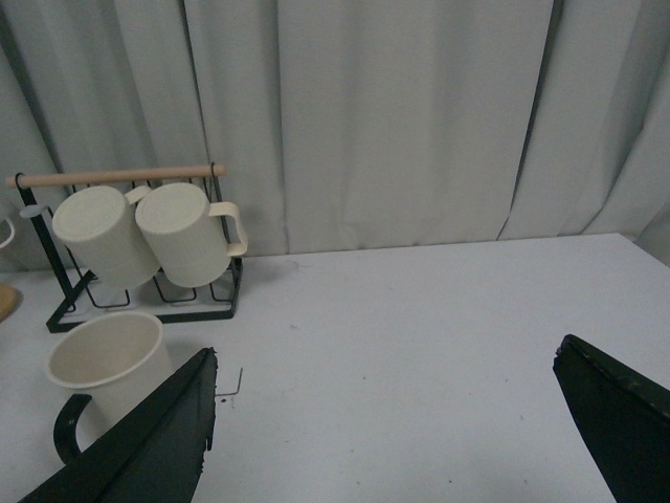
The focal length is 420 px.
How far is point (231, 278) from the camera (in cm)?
58.8
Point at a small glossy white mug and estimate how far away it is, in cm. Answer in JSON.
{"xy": [112, 358], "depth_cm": 40.6}
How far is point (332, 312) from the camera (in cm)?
52.9
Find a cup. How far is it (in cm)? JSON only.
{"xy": [178, 222], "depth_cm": 42.1}
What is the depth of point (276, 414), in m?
0.40
